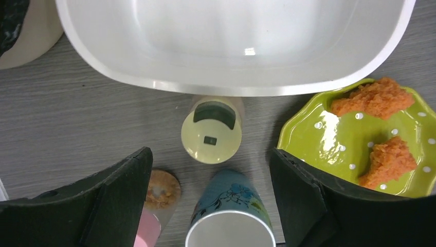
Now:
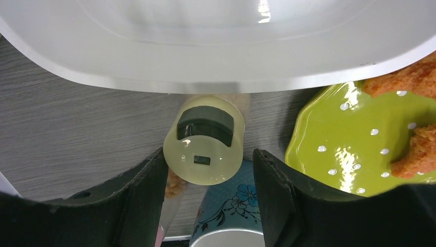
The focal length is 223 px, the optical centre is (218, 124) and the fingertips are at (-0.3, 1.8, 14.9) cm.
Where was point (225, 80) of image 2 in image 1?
[229, 86]
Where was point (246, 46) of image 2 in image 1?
[241, 70]
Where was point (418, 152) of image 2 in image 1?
[376, 163]
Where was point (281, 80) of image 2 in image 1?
[268, 88]
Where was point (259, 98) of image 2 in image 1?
[251, 115]
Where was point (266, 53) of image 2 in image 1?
[257, 74]
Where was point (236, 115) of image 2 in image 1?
[236, 111]
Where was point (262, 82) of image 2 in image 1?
[255, 89]
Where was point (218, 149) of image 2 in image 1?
[223, 131]
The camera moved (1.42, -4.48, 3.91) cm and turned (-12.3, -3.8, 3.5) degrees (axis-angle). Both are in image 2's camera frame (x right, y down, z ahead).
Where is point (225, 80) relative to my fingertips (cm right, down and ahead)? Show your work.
Same point in image 1: (229, 86)
Lens distortion: small
With the camera's turn undone = (229, 86) rotated by (12.3, 3.8, -3.5) degrees = (241, 33)
Disparity in y = 33 - 80 = -47 px
Pixels from centre = 33 - 124 = -91 px
Depth = (focal length * move down - pixels from centre * move ahead) / disparity = (223 * (-4.48) - (-91) * 3.91) / (-47) = (-999.04 - (-355.81)) / (-47) = -643.23 / (-47) = 13.7 cm
Right of the camera = (x - centre x) * depth / focal length = (225 - 218) * 13.7 / 223 = 0.4 cm
Down from the camera = (y - centre y) * depth / focal length = (80 - 124) * 13.7 / 223 = -2.7 cm
Offset = (right, down, depth) - fingertips = (0.4, -2.7, 13.7) - (-0.3, 1.8, 14.9) = (0.7, -4.5, -1.2) cm
If I closed now, would that point be between the fingertips? no
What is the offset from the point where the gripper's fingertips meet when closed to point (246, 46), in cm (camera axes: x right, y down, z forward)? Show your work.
Same point in image 1: (241, 70)
Lens distortion: small
With the camera's turn undone = (241, 70) rotated by (12.3, 3.8, -3.5) degrees = (253, 13)
Disparity in y = 13 - 46 = -33 px
Pixels from centre = 13 - 124 = -111 px
Depth = (focal length * move down - pixels from centre * move ahead) / disparity = (223 * (-4.48) - (-111) * 3.91) / (-33) = (-999.04 - (-434.01)) / (-33) = -565.03 / (-33) = 17.1 cm
Right of the camera = (x - centre x) * depth / focal length = (246 - 218) * 17.1 / 223 = 2.1 cm
Down from the camera = (y - centre y) * depth / focal length = (46 - 124) * 17.1 / 223 = -6.0 cm
Offset = (right, down, depth) - fingertips = (2.1, -6.0, 17.1) - (-0.3, 1.8, 14.9) = (2.4, -7.8, 2.2) cm
If I closed now, would that point be between the fingertips? no
